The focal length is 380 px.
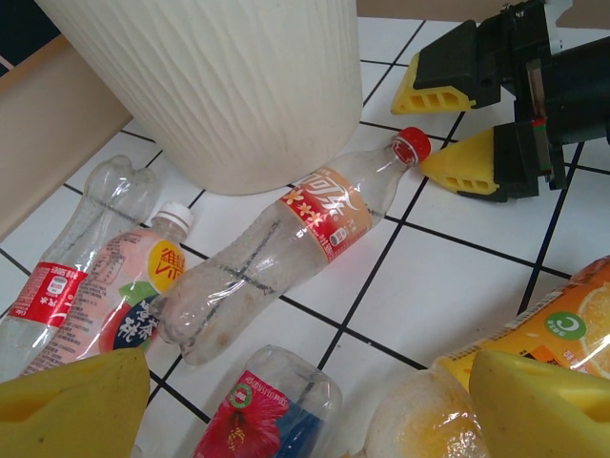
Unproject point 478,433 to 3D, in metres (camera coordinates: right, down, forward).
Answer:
(0.078, 0.090, 0.166)

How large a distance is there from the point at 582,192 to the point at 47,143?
57.3 centimetres

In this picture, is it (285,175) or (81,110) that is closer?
(285,175)

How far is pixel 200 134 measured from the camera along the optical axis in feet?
0.990

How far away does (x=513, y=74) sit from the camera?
0.225 meters

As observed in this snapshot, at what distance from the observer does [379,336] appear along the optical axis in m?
0.258

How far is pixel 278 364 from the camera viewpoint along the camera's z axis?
220 millimetres

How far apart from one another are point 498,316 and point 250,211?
22.2 cm

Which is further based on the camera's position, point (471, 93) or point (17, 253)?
point (17, 253)

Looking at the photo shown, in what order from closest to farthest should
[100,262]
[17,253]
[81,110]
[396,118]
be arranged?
[100,262]
[396,118]
[17,253]
[81,110]

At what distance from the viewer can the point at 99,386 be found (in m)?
0.074

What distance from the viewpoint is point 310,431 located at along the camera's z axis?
0.202 m

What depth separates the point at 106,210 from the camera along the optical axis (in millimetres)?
360

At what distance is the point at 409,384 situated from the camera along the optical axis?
0.658 ft

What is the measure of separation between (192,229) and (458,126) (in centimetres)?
27.0

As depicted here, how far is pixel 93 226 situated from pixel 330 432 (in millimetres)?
278

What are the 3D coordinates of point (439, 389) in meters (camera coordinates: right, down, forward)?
(0.067, 0.078, 0.184)

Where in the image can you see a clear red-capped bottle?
(286, 253)
